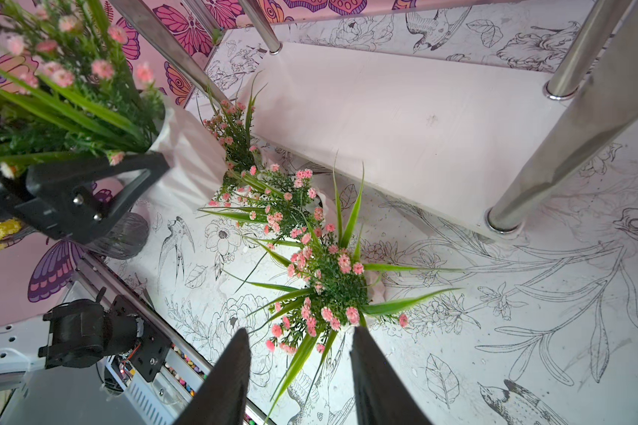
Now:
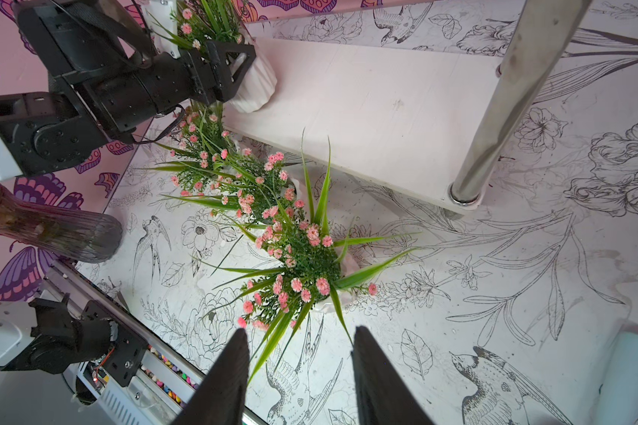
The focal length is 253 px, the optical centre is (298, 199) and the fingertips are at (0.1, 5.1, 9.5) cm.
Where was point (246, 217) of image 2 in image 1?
[273, 233]
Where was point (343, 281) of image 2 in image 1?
[371, 308]
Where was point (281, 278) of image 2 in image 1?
[309, 302]
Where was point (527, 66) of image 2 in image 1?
[600, 113]
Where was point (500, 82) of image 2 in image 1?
[562, 121]
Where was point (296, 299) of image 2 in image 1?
[323, 325]
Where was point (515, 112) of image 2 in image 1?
[577, 155]
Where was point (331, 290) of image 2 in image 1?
[360, 318]
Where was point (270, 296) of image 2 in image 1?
[298, 320]
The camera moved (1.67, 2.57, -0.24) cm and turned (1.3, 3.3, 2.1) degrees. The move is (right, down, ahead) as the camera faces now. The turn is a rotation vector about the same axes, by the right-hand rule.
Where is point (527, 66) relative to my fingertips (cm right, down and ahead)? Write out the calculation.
Match in image 1: (600, 113)
Lens distortion: small
Corrected for the turn = (600, 113) rotated by (-1.3, -3.3, -2.1) degrees = (562, 115)
Shift in y = 115 - 66 = 49 px
Pixels from centre = 115 - 199 = -84 px
Depth = (focal length · move down - pixels from centre · move ahead) / shift = (253 · 2.57 - (-84) · (-0.24)) / 49 = (650.21 - 20.16) / 49 = 630.05 / 49 = 12.9 cm
Right of the camera ≈ 11.7 cm
Down from the camera ≈ -6.4 cm
From the fingertips = (right, down, depth) - fingertips = (11.7, -6.4, 12.9) - (0.1, 5.1, 9.5) = (11.6, -11.5, 3.4) cm
If I closed now, would that point be between the fingertips? no
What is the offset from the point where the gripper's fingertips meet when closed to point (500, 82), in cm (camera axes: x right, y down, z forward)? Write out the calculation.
Match in image 1: (562, 121)
Lens distortion: small
Corrected for the turn = (562, 121) rotated by (-1.3, -3.3, -2.1) degrees = (529, 123)
Shift in y = 123 - 82 = 41 px
Pixels from centre = 123 - 199 = -76 px
Depth = (focal length · move down - pixels from centre · move ahead) / shift = (253 · 2.57 - (-76) · (-0.24)) / 41 = (650.21 - 18.24) / 41 = 631.97 / 41 = 15.4 cm
Right of the camera ≈ 12.4 cm
Down from the camera ≈ -6.7 cm
From the fingertips = (right, down, depth) - fingertips = (12.4, -6.7, 15.4) - (0.1, 5.1, 9.5) = (12.3, -11.8, 5.9) cm
If I closed now, would that point be between the fingertips? no
